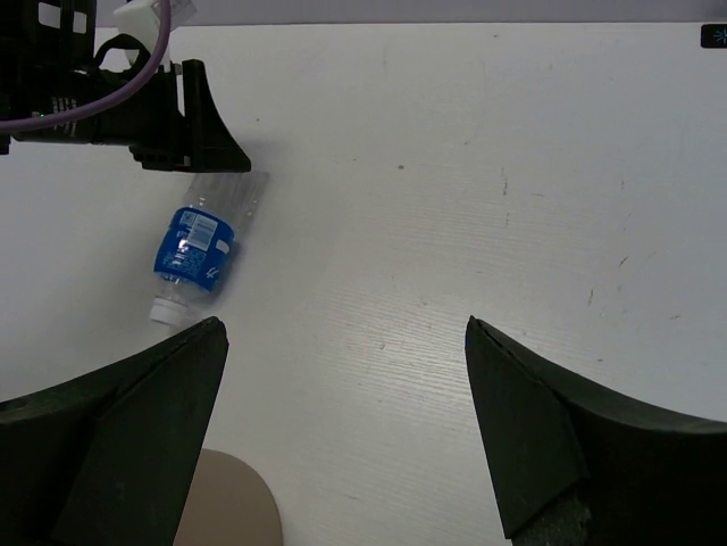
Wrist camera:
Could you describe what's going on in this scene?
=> A clear plastic bottle with a blue label lies on its side on a white, slightly marked tabletop. A black robotic gripper reaches in from the upper left, just by the bottle's base, while two dark gripper fingers frame the lower part of the view. A rounded brownish object also peeks in at the bottom left.
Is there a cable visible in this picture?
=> Yes, a purple cable curves across the upper left corner.
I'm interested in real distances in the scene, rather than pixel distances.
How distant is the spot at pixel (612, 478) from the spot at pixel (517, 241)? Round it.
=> Approx. 38 cm
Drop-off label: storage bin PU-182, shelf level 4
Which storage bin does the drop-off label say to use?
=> The label says to use storage bin PU-182.
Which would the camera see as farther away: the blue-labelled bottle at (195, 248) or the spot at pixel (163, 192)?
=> The spot at pixel (163, 192)
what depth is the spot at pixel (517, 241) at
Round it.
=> Approx. 42 cm
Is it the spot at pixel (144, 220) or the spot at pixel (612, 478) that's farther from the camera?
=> The spot at pixel (144, 220)
